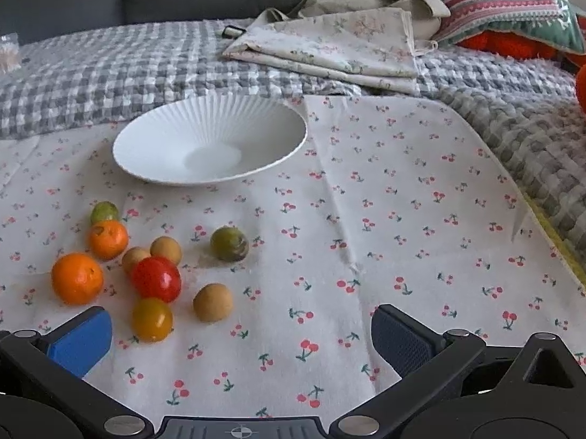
Would the green fruit at x=228, y=243 be narrow enough for fingers opened to 6 cm? Answer in JSON.
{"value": true}
Which direction in the image, down or up, should the green fruit at x=228, y=243 be moved toward the white ribbed plate at x=210, y=138? Answer in JSON.
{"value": "up"}
in the photo, does the red tomato at x=154, y=276 have to go down or up to get to the white ribbed plate at x=210, y=138? Answer in JSON.
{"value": "up"}
The green fruit at x=228, y=243 is where the white ribbed plate at x=210, y=138 needs to go. Does it have to move closer to the camera or farther from the camera? Answer in JSON.
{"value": "closer"}
